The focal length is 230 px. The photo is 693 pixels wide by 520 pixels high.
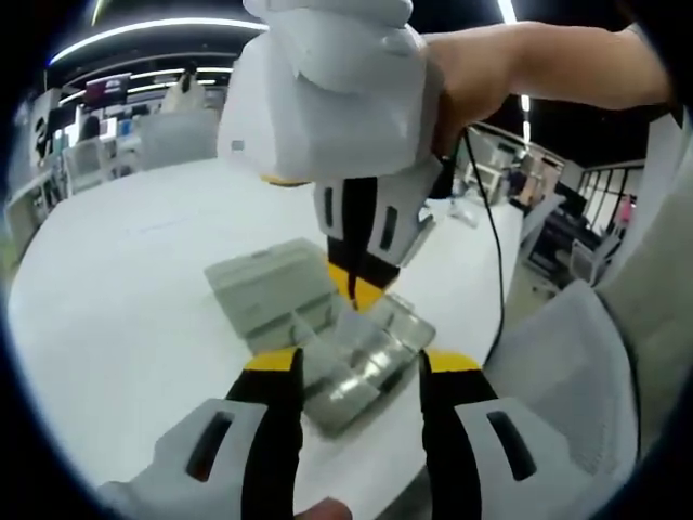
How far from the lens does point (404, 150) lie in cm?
6.7

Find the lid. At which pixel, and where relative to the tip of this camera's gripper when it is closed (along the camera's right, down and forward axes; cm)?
(265, 288), offset (-10.8, -0.6, 13.9)

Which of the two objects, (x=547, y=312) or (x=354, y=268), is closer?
(x=354, y=268)

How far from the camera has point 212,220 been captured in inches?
16.30

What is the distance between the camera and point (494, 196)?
1148 mm

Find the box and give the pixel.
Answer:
(362, 374)

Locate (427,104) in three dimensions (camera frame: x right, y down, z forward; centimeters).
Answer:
(2.7, -5.6, 7.1)

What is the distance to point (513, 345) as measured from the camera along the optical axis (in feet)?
0.831

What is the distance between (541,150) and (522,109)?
3.065 ft

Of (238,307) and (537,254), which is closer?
(238,307)

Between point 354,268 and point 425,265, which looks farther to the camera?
point 425,265

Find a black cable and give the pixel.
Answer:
(499,256)

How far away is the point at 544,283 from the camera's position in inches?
82.59

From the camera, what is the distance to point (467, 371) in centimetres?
8.1

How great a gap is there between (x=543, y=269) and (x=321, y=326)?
3.064 metres

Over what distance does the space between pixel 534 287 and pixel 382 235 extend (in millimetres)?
2755

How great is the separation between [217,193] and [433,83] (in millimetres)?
631

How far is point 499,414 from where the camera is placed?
0.050 meters

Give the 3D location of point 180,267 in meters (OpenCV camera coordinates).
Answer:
(-0.276, 0.024, 0.282)

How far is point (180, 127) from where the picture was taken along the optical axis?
30.33 inches
